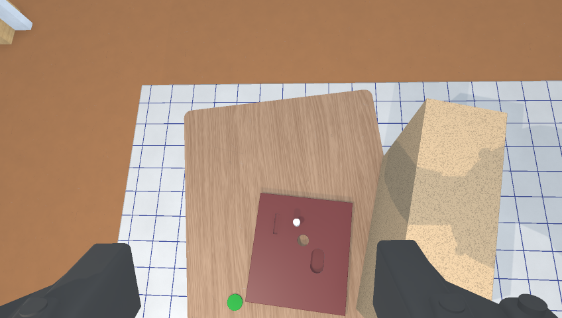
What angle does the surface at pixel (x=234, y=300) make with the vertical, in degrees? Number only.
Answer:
90
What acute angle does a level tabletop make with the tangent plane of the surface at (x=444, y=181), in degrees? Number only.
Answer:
0
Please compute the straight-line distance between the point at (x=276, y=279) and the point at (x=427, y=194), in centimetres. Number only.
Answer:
22
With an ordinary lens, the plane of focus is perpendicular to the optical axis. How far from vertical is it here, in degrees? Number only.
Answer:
73
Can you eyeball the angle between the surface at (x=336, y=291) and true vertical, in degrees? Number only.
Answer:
90
